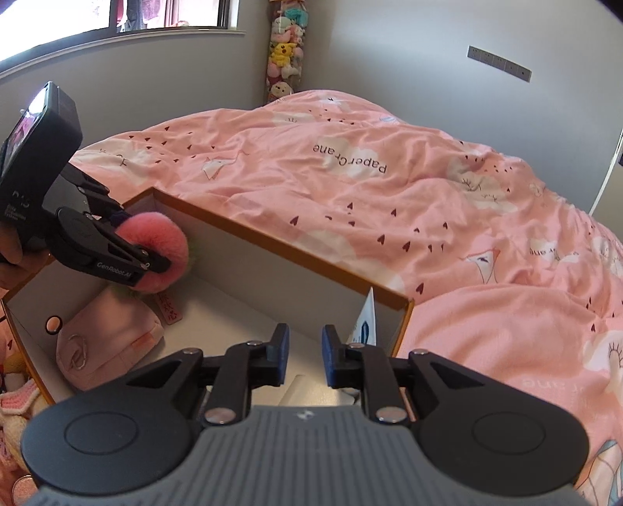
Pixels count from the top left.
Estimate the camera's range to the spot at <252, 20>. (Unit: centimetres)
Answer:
About 151.7 centimetres
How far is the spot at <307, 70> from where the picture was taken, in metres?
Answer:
About 1.921 metres
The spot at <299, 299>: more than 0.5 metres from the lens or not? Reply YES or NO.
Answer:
NO
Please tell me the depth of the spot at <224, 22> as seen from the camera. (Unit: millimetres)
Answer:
About 1448 millimetres
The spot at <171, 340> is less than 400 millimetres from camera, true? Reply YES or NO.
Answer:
YES
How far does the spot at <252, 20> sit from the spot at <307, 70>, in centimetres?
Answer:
About 60.9 centimetres
